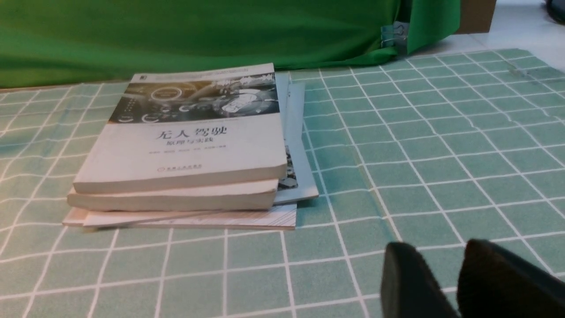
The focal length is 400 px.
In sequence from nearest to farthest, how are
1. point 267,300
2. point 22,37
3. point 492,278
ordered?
point 492,278 < point 267,300 < point 22,37

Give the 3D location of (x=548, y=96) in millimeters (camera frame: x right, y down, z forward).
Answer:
(298, -82, 467)

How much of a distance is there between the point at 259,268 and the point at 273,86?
0.219 metres

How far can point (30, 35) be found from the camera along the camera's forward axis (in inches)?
20.38

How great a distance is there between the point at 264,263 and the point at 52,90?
17.80 inches

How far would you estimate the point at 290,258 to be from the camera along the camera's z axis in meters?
0.291

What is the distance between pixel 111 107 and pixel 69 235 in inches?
8.98

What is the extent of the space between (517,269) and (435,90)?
0.440 m

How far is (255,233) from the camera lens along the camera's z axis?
0.311 metres

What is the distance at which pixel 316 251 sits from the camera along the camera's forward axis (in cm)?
29.6

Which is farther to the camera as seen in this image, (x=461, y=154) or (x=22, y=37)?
(x=22, y=37)

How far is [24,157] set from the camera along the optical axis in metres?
0.418

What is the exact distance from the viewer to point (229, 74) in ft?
1.539

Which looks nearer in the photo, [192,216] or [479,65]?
[192,216]

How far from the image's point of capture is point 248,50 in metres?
0.540

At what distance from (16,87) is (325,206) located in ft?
1.616

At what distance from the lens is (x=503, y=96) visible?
47.2 centimetres

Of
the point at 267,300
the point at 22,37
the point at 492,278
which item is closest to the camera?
the point at 492,278

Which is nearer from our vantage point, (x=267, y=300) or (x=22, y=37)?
(x=267, y=300)

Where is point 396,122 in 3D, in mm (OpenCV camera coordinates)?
(116, -49, 440)

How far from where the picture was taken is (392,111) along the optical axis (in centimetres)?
46.0

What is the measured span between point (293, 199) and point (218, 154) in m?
0.073

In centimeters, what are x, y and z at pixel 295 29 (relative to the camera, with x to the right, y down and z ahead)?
(0.5, -18.0, 53.0)
